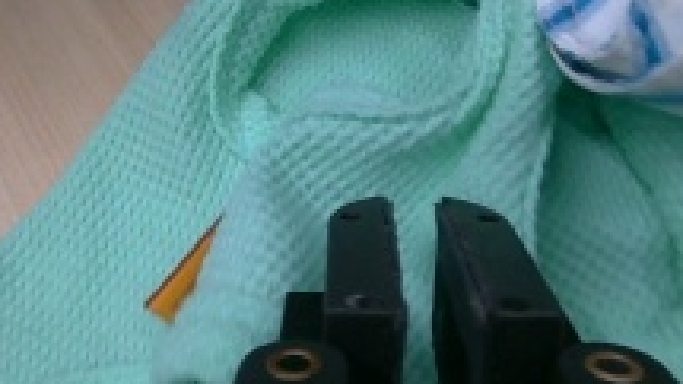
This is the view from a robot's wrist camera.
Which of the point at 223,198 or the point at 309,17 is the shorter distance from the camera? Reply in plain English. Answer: Pretty sure it's the point at 223,198.
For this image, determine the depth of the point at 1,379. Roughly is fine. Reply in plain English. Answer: The point at 1,379 sits about 12 centimeters away.
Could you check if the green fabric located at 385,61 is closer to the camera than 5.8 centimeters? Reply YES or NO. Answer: NO
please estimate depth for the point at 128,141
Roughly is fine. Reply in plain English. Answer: I'd estimate 14 centimeters.
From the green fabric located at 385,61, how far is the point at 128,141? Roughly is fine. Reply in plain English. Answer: About 6 centimeters apart.
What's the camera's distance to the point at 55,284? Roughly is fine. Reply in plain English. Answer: It's roughly 13 centimeters from the lens.
